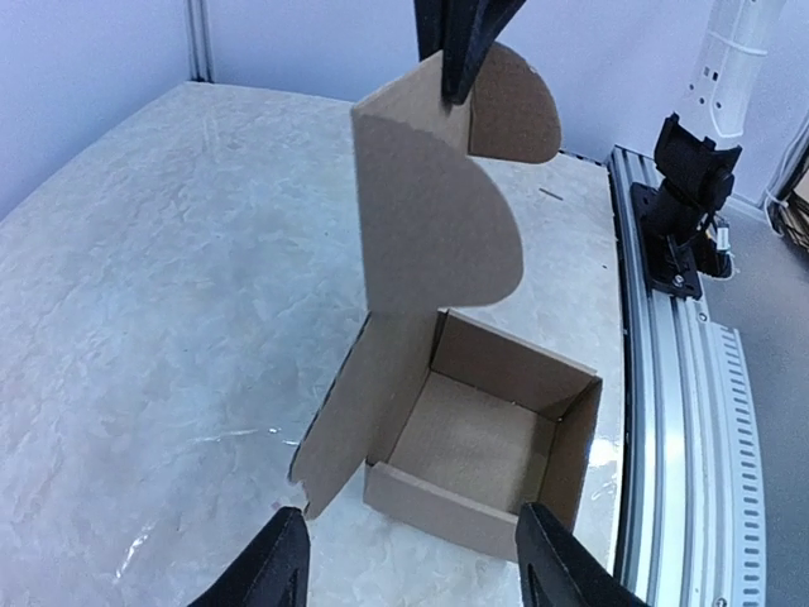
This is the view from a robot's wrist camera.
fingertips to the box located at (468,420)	0.203m
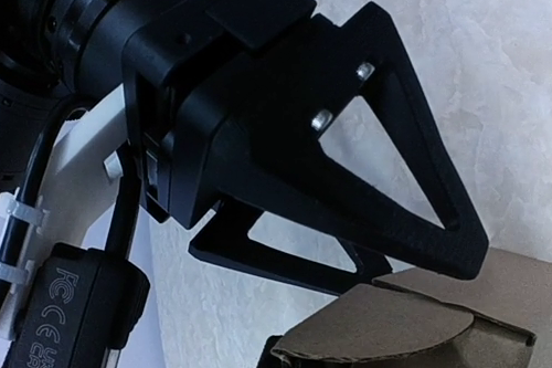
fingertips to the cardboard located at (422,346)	0.035m
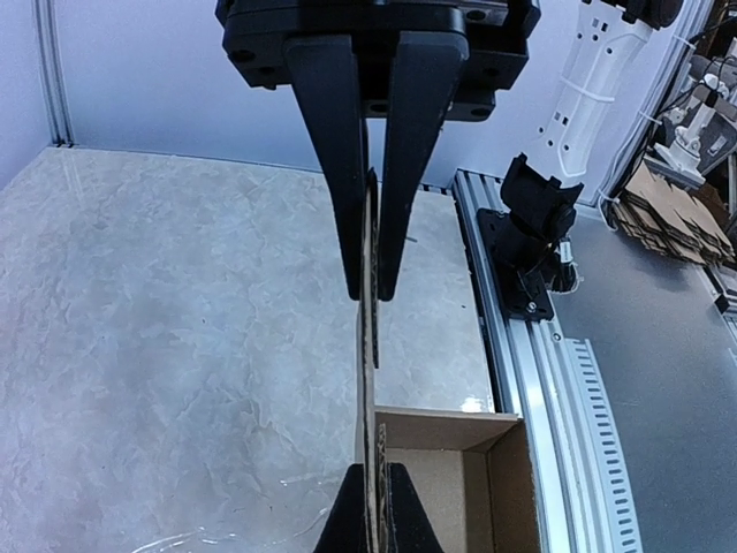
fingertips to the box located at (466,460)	0.219m
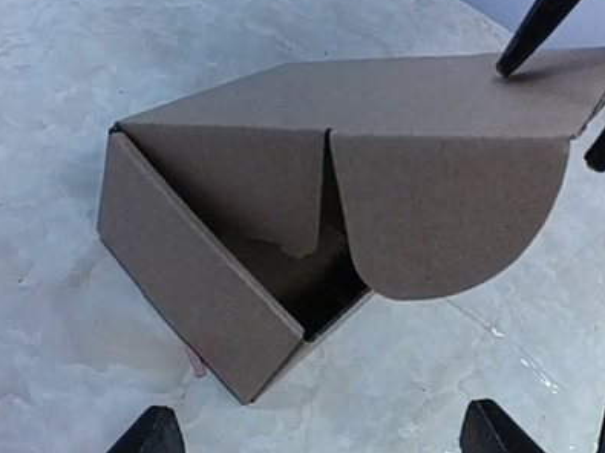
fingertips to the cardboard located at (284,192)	0.083m
